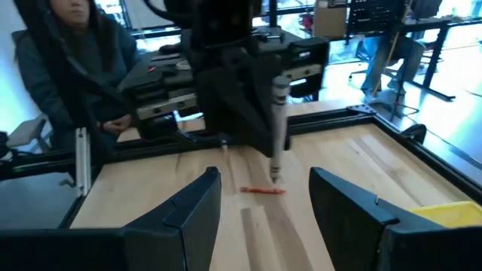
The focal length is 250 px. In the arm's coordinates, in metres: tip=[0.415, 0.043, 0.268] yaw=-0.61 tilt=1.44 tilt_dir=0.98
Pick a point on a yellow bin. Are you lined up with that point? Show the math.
Yellow bin: pixel (456, 214)
Spot straight below the gripper: below the image
Error right in the image ≈ 0.280 m
Error up in the image ≈ 0.174 m
Image right, in the arm's axes = (cos(yaw), sin(yaw)) = (cos(-0.61), sin(-0.61)) = (0.820, -0.573)
Image up, in the arm's axes = (-sin(yaw), cos(yaw)) = (0.573, 0.820)
Move = error right × image right + error up × image up = 0.280 × (0.820, -0.573) + 0.174 × (0.573, 0.820) = (0.329, -0.018) m
Goal = tip + move = (0.415, 0.043) + (0.329, -0.018) = (0.744, 0.025) m
Distance to move = √(0.329² + (-0.018)²) = 0.329 m
Lined up (within 0.02 m)? 0.329 ≥ 0.02, so no
